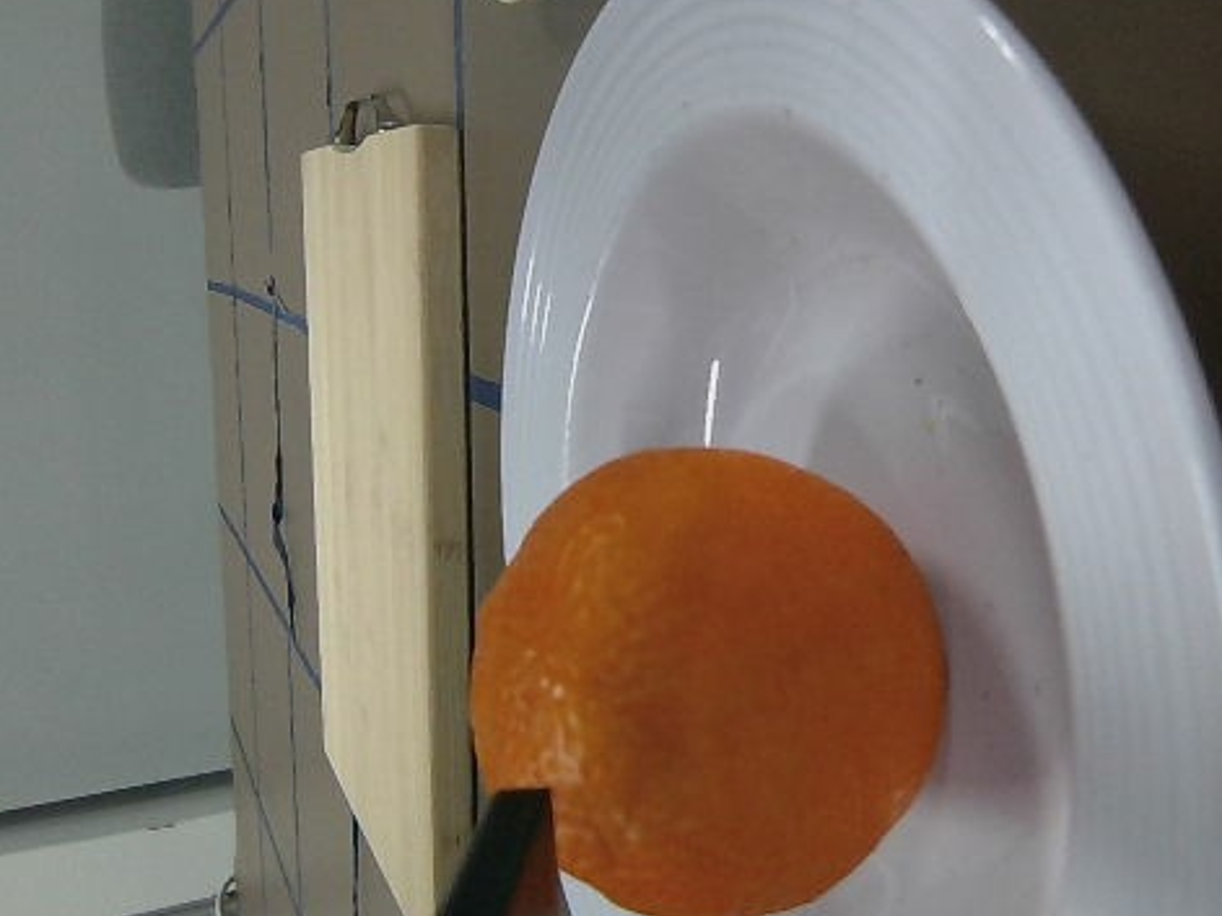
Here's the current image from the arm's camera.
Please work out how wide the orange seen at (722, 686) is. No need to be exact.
0.07 m

